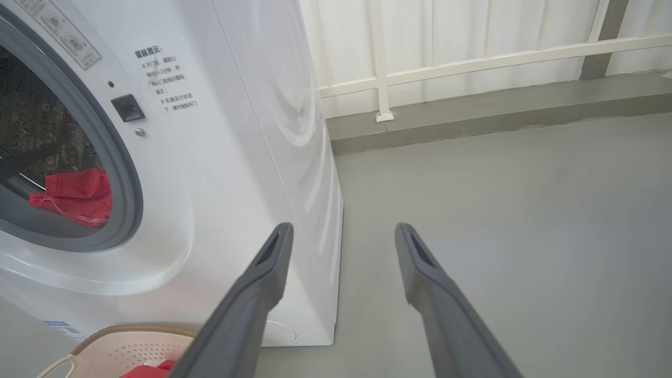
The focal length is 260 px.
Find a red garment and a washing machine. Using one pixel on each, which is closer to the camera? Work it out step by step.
Red garment: pixel (77, 196), depth ≈ 38.3 cm
Washing machine: pixel (176, 108), depth ≈ 19.8 cm
Comparison: 19.8 < 38.3
Closer to the camera: washing machine
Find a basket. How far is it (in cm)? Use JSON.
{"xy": [127, 344], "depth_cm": 44.0}
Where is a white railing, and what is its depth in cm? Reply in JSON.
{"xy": [594, 48], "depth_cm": 80.2}
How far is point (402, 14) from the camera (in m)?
0.815
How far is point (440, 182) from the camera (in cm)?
74.2
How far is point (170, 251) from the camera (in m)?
0.328
